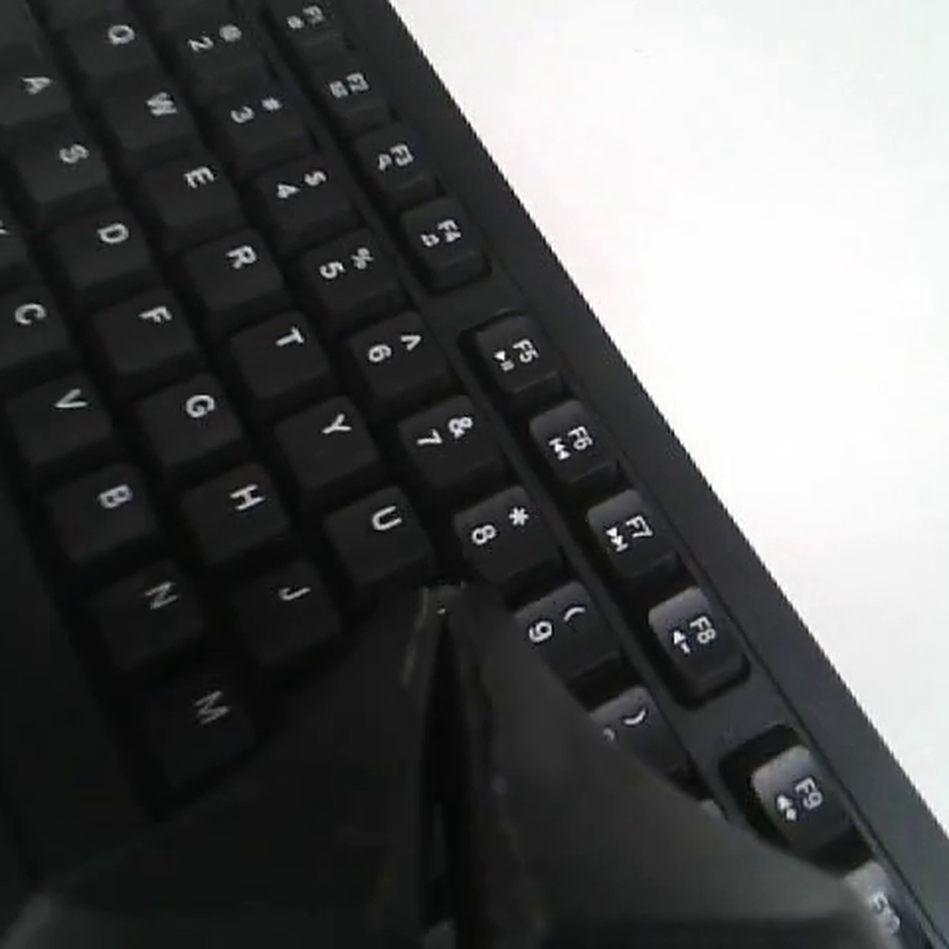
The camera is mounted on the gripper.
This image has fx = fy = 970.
What's the image-vertical offset of the keyboard at (198, 350) from the gripper's line in the wrist camera? Answer: 1.1 inches up
Measure the sideways offset of the keyboard at (198, 350) from the jaws. Answer: 1.6 inches to the left
